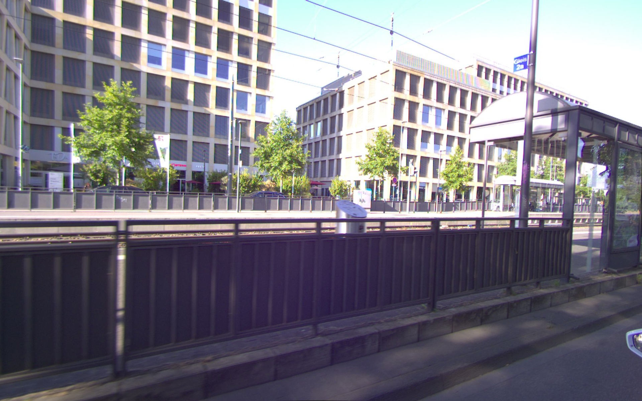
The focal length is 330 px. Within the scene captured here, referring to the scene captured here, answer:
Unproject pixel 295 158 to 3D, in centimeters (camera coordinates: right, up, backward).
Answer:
(-252, 384, -2973)

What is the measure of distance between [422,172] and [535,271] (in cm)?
4730

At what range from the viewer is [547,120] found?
5.27 metres

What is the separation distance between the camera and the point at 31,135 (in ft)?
115

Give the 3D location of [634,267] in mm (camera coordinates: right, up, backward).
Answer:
(5818, -1157, -6150)

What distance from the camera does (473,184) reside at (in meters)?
55.8

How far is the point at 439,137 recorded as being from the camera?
169 feet

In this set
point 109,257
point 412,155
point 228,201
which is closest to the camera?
point 109,257

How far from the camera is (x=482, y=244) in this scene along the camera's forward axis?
156 inches

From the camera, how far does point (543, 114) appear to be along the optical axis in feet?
17.4

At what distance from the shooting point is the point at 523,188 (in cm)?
465

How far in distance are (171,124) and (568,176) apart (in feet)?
146

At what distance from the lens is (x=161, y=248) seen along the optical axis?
556 cm

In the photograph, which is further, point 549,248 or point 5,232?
point 5,232

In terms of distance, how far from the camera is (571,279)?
197 inches

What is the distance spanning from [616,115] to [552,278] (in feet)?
13.7

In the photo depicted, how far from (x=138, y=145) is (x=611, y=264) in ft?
89.7

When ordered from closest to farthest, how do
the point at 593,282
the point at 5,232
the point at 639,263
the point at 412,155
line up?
the point at 593,282
the point at 639,263
the point at 5,232
the point at 412,155

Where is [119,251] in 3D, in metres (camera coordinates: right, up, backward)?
(-3.25, -0.73, -5.23)

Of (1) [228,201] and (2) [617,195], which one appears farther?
(1) [228,201]

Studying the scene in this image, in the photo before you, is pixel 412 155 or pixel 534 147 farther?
pixel 412 155

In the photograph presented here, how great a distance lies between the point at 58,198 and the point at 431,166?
46.6 m

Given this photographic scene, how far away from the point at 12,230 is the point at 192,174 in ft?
133
